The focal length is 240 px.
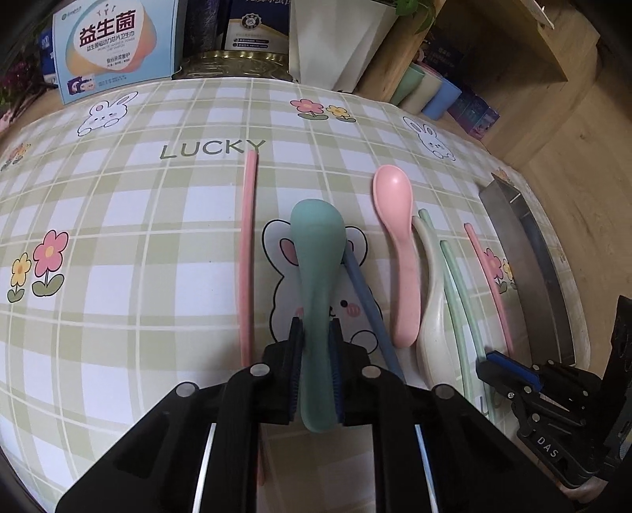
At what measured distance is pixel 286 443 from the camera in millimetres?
100

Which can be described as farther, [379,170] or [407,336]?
[379,170]

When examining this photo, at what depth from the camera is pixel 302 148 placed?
206 mm

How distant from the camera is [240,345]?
4.68 inches

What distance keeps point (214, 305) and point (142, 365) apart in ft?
0.182

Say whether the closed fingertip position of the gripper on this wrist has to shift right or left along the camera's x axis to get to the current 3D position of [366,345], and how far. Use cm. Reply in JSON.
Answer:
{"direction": "right", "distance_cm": 3.2}

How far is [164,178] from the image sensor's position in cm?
15.1

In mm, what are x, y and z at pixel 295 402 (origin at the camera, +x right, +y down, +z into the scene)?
(-6, 48, 74)

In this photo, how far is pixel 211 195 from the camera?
0.156 m

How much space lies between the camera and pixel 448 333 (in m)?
0.159

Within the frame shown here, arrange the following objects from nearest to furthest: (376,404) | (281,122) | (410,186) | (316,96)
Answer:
(376,404) < (410,186) < (281,122) < (316,96)

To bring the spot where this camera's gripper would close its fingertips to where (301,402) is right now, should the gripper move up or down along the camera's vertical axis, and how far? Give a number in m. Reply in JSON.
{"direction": "down", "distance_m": 0.036}

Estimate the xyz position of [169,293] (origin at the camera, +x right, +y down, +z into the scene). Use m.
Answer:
(-0.082, 0.017, 0.119)

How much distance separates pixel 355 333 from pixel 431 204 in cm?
16.4

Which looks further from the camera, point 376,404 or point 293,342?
point 293,342

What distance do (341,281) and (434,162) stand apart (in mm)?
239

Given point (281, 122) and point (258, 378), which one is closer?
point (258, 378)

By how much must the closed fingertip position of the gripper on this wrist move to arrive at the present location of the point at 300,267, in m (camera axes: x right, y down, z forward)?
(-0.008, -0.032, 0.012)

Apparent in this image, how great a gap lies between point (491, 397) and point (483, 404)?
14 millimetres

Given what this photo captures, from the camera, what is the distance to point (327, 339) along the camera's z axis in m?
0.122

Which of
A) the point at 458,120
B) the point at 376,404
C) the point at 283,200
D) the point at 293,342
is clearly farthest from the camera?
the point at 458,120

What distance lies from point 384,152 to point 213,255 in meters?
0.211

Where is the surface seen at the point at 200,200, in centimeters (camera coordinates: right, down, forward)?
(-7.9, -4.3, 15.2)

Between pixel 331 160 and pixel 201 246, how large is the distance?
0.138 meters

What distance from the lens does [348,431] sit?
0.111 meters

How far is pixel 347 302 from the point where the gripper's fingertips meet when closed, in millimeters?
29

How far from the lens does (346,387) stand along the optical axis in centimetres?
7.3
